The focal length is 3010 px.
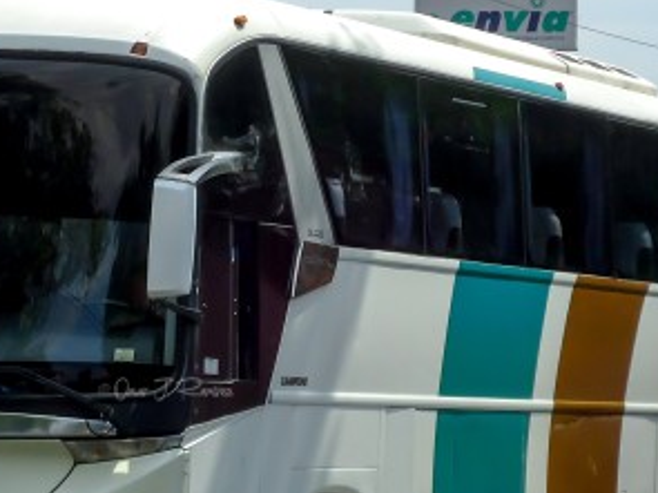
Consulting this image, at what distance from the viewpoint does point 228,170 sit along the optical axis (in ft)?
46.1

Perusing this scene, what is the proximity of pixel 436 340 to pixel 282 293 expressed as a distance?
1.97 m

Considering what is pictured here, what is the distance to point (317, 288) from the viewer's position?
15241mm

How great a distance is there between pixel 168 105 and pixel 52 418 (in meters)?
1.59

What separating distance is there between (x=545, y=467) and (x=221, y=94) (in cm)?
451

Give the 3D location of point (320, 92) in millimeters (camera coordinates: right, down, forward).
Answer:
(-46, -790, 15483)

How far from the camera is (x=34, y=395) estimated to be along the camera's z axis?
534 inches

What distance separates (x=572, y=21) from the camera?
51754 millimetres

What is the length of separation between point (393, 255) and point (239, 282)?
1.82 meters

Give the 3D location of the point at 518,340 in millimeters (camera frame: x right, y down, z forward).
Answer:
(1105, 547, 17626)

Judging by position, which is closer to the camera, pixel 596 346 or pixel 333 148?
pixel 333 148

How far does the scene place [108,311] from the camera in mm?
13688

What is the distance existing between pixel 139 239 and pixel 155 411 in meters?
0.79

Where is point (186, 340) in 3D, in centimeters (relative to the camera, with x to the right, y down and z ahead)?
(-66, 43, 1382)

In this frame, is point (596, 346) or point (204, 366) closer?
point (204, 366)

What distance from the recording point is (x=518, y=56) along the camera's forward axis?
1843cm

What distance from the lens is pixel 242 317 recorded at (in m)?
14.4

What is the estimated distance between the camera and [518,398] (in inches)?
695

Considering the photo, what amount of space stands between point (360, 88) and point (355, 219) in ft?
2.52

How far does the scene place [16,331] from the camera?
1371 cm

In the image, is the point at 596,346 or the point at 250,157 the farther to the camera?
the point at 596,346
